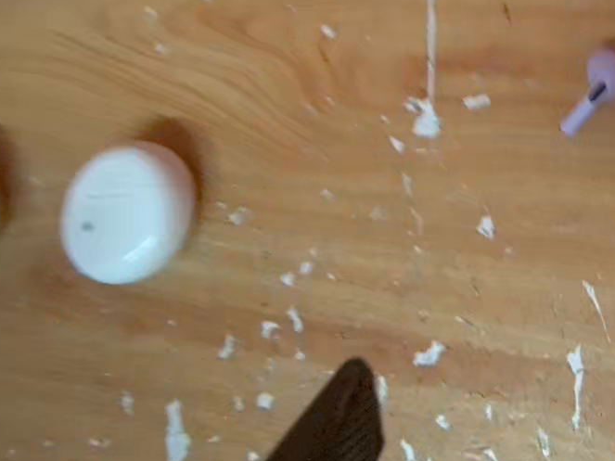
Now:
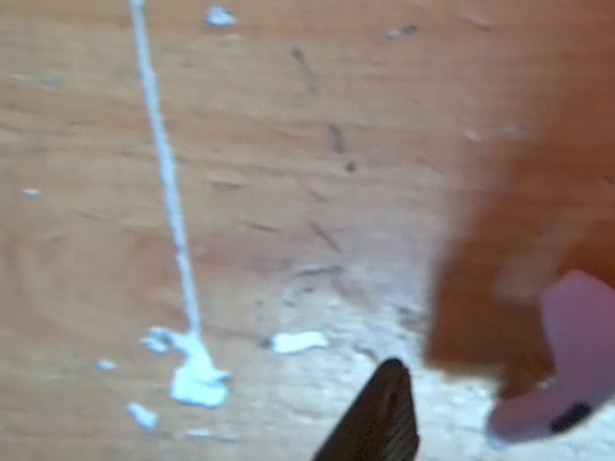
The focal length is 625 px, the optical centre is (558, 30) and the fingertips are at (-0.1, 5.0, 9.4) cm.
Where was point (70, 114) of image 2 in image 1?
[393, 5]
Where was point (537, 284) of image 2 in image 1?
[586, 58]
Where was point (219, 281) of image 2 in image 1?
[444, 74]
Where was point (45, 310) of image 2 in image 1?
[361, 94]
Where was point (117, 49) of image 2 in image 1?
out of view
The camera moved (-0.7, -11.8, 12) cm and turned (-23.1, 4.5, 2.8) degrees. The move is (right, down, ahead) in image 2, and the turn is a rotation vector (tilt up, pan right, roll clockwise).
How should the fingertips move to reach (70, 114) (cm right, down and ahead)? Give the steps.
Match in image 1: (393, 5)
Lens distortion: small
Corrected for the turn = (393, 5) rotated by (23.1, -4.5, -2.8) degrees = (310, -260)
Shift in y = -260 − 114 = -374 px
Pixels from centre = -260 − 30 = -290 px
Depth = (focal length × move down − pixels from centre × move ahead) ÷ shift = (625 × (-11.8) − (-290) × 12) ÷ (-374) = (-7375 − (-3480)) ÷ (-374) = -3895 ÷ (-374) = 10.4 cm
Right of the camera = (x − centre x) × depth ÷ focal length = (70 − 558) × 10.4 ÷ 625 = -8.1 cm
Down from the camera = (y − centre y) × depth ÷ focal length = (114 − 30) × 10.4 ÷ 625 = 1.4 cm
Offset = (right, down, depth) − fingertips = (-8.1, 1.4, 10.4) − (-0.1, 5.0, 9.4) = (-8.0, -3.6, 1.0) cm
Would closing now pinch that exact spot? no
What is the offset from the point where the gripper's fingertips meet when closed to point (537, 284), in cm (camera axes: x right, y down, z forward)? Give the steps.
Match in image 1: (586, 58)
Lens distortion: small
Corrected for the turn = (586, 58) rotated by (23.1, -4.5, -2.8) degrees = (531, -204)
Shift in y = -204 − 284 = -488 px
Pixels from centre = -204 − 30 = -234 px
Depth = (focal length × move down − pixels from centre × move ahead) ÷ shift = (625 × (-11.8) − (-234) × 12) ÷ (-488) = (-7375 − (-2808)) ÷ (-488) = -4567 ÷ (-488) = 9.4 cm
Right of the camera ≈ -0.3 cm
Down from the camera ≈ 3.6 cm
Offset = (right, down, depth) − fingertips = (-0.3, 3.6, 9.4) − (-0.1, 5.0, 9.4) = (-0.2, -1.4, 0.0) cm
Would closing now pinch that exact spot? maybe
